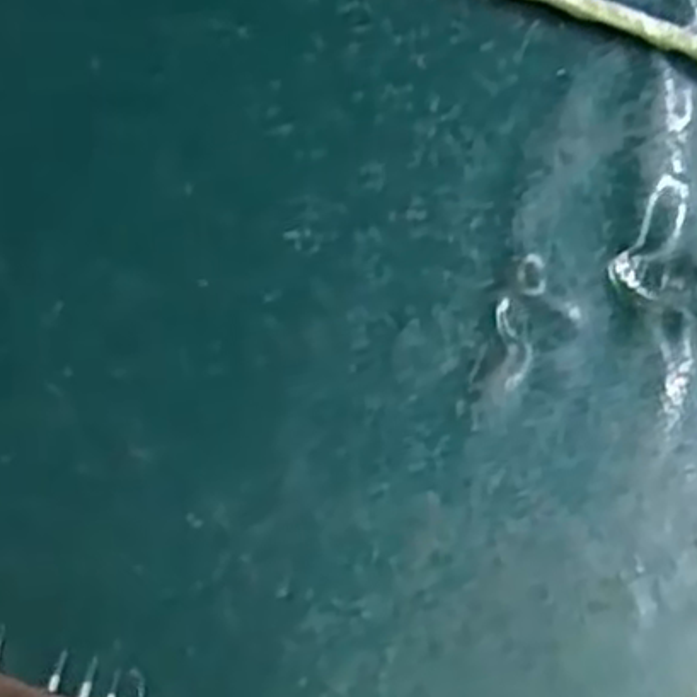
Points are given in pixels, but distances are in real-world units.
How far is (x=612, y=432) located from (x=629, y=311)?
0.093ft

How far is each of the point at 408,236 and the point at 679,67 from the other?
0.080 meters

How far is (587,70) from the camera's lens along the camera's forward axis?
290mm

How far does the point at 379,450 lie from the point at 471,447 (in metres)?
0.020

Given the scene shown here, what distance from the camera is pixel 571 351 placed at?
262mm

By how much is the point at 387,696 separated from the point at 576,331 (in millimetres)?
88

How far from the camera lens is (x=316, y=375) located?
10.41 inches

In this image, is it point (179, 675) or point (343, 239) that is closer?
point (179, 675)

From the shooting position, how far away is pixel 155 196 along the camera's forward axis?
28.6 cm

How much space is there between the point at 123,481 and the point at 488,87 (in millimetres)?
127

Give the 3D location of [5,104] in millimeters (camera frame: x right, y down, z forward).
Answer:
(-86, -61, 304)

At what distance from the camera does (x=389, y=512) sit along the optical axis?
252mm

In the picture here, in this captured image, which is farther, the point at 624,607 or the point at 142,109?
the point at 142,109

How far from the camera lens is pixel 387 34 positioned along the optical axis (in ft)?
0.975

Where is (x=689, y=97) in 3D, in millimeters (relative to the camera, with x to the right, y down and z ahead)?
(82, -60, 286)

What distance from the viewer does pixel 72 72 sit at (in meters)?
0.304

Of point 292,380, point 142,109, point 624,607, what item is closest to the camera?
point 624,607

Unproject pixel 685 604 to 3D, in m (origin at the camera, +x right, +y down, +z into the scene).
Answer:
(0.067, 0.051, 0.238)

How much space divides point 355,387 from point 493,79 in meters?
0.086

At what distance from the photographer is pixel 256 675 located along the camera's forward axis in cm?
23.9

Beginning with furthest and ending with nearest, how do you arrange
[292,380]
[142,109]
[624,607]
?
[142,109]
[292,380]
[624,607]

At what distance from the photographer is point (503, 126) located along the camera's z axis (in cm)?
28.6

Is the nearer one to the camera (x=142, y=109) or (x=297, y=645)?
(x=297, y=645)
